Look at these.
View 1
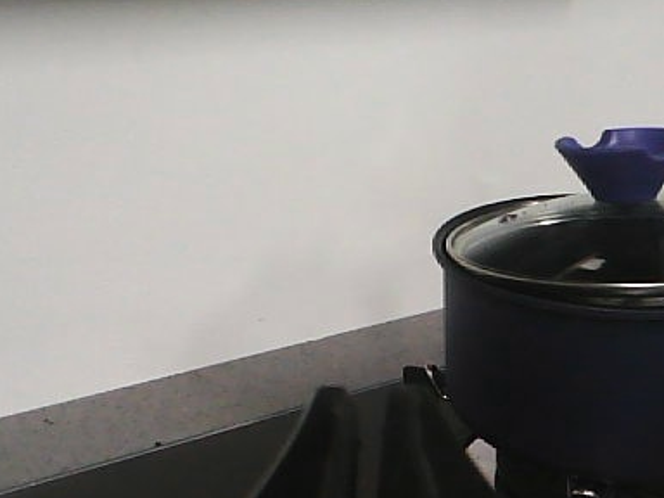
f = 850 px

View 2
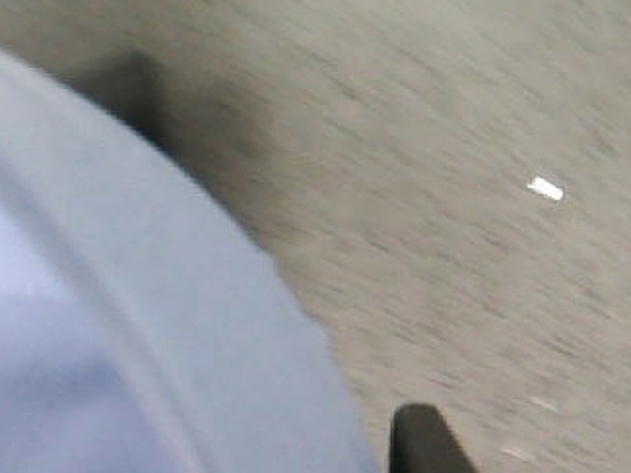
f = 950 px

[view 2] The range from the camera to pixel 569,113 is 0.323 m.
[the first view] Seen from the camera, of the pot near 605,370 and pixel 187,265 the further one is pixel 187,265.
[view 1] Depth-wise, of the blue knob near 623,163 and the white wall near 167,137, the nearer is the blue knob.
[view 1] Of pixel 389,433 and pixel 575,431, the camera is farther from pixel 575,431.
